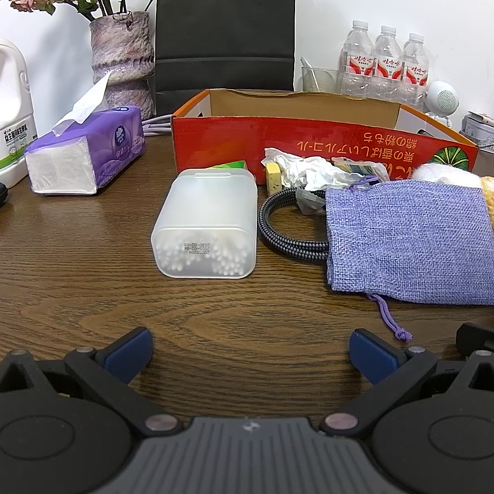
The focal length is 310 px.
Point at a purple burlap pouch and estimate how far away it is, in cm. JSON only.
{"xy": [411, 239], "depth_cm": 18.8}
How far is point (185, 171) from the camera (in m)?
0.23
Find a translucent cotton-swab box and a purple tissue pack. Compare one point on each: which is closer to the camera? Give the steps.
Translucent cotton-swab box: pixel (205, 224), depth: about 17.7 cm
Purple tissue pack: pixel (83, 154), depth: about 26.2 cm
Depths: 17.7 < 26.2
Closer to the camera: translucent cotton-swab box
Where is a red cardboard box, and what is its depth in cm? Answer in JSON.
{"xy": [320, 145], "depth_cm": 27.2}
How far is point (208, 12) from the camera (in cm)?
41.2
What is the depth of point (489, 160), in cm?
48.1
